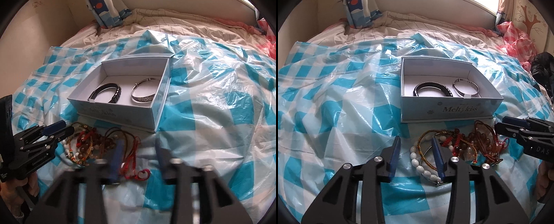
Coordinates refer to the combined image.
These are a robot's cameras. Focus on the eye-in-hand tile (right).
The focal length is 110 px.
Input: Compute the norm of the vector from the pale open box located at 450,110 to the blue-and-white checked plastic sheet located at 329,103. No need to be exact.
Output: The pale open box located at 450,110 and the blue-and-white checked plastic sheet located at 329,103 sit about 192 millimetres from each other.
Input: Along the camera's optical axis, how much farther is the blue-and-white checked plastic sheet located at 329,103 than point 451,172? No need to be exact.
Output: The blue-and-white checked plastic sheet located at 329,103 sits deeper in the scene than point 451,172, by 69 millimetres.
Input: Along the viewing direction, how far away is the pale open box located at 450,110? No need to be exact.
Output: As far as I can tell, the pale open box located at 450,110 is 148 millimetres from the camera.
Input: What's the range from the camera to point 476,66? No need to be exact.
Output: The picture puts point 476,66 at a depth of 302 millimetres.
